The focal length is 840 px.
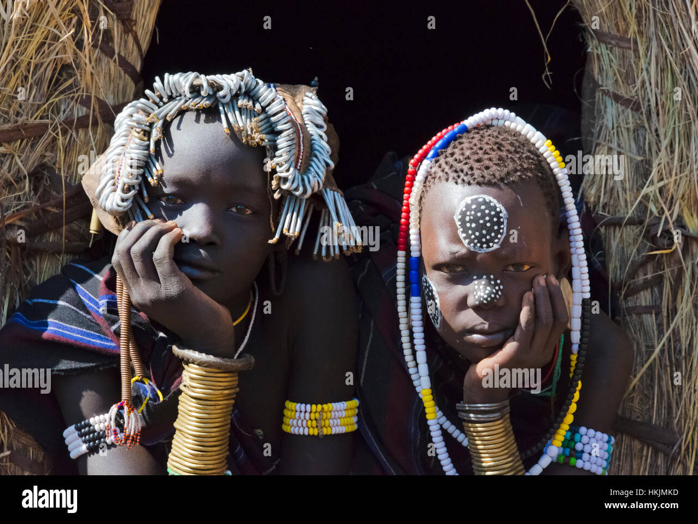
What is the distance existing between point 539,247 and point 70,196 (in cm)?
132

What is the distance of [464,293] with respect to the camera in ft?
6.74

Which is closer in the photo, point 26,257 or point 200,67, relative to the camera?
point 26,257

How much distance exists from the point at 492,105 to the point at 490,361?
1.54 m

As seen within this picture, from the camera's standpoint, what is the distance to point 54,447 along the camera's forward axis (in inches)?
90.9

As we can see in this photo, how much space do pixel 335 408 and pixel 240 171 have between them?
70cm

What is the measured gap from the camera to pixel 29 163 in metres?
2.36

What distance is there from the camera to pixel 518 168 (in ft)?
6.89

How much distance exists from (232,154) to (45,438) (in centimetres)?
95

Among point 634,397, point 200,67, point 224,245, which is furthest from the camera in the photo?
point 200,67

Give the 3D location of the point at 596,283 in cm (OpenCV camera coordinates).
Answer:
(74, 6, 250)

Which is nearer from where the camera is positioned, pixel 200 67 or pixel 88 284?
pixel 88 284

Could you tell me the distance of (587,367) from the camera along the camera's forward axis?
227cm

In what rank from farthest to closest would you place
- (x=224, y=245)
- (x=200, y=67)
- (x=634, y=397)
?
1. (x=200, y=67)
2. (x=634, y=397)
3. (x=224, y=245)

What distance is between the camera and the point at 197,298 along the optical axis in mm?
1982

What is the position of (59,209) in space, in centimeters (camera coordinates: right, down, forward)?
(-83, -15, 240)

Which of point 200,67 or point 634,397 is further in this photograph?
point 200,67

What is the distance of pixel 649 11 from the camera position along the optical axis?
7.80 feet

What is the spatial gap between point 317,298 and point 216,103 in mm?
578

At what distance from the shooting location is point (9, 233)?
2341 millimetres

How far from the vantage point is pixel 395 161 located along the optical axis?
2851 mm

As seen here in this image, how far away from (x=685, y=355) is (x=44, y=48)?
6.60 feet

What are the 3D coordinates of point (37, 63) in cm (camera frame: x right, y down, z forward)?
(-87, -56, 236)
